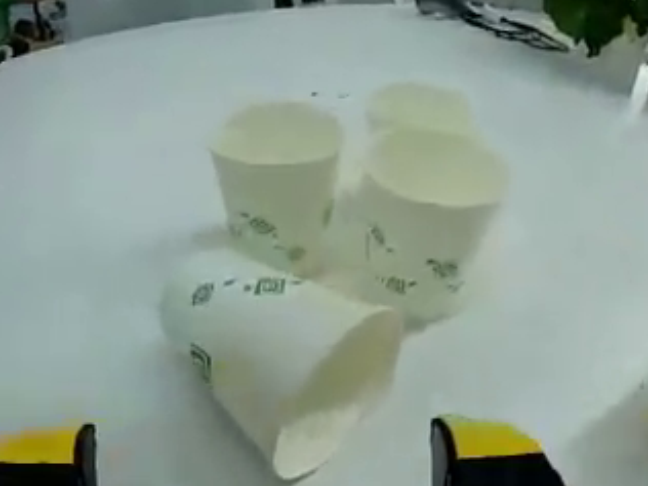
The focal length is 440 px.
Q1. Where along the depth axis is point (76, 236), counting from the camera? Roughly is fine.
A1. The depth is 27 cm.

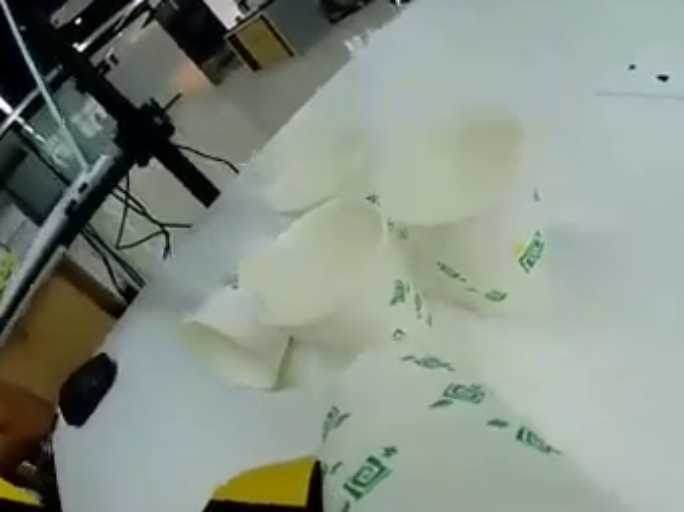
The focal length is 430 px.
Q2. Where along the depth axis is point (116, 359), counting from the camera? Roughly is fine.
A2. The depth is 44 cm.

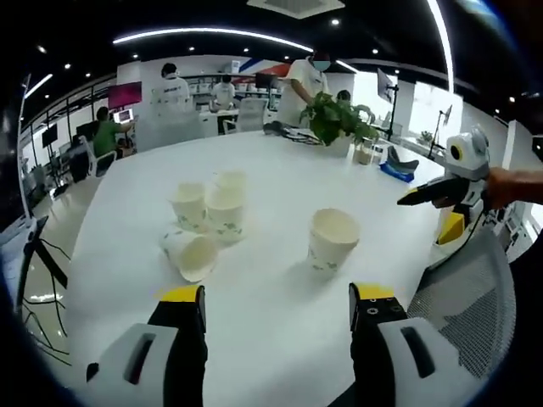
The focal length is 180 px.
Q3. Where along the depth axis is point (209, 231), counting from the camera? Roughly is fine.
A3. The depth is 34 cm.

